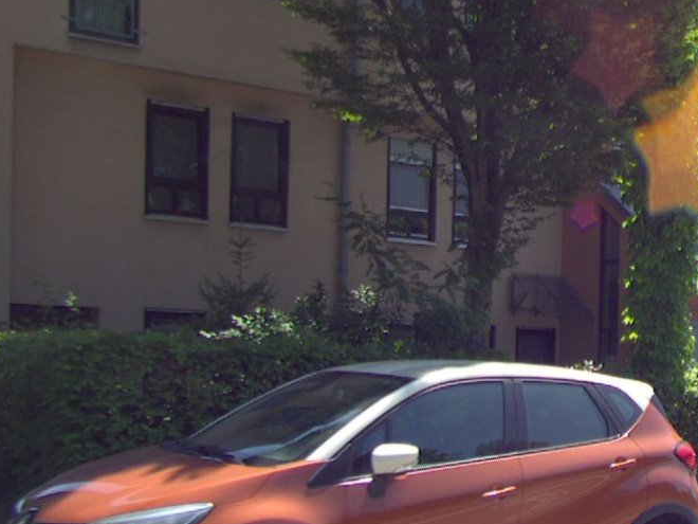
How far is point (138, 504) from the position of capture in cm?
471

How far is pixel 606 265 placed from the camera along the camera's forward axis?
16.4m

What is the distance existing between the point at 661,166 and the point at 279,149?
6065 mm

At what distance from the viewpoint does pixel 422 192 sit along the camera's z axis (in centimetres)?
1653

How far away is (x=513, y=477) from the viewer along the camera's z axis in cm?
544

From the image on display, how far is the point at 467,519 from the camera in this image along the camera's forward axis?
5.27 m

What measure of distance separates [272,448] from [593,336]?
39.3ft

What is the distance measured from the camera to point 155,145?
1524cm

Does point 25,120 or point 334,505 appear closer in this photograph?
point 334,505

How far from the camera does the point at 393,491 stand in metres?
5.09

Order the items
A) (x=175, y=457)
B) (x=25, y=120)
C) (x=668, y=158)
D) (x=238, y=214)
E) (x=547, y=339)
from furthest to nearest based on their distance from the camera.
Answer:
(x=547, y=339), (x=238, y=214), (x=25, y=120), (x=668, y=158), (x=175, y=457)

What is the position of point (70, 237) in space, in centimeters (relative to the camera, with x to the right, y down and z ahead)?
(-347, -26, 1439)

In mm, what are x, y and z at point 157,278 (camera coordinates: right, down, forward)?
(-2485, 242, 14760)

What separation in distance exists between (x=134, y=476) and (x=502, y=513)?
182 cm

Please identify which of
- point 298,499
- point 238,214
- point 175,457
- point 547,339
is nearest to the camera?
point 298,499

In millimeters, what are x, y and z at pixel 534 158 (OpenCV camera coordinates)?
(1968, -1067, 11122)

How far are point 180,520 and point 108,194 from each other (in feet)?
34.2

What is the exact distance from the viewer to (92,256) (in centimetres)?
1446

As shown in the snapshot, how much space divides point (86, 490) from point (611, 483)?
281 cm

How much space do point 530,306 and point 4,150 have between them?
26.0 ft

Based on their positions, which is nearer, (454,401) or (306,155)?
(454,401)

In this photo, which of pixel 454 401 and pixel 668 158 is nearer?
pixel 454 401

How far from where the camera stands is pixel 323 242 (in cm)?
1570
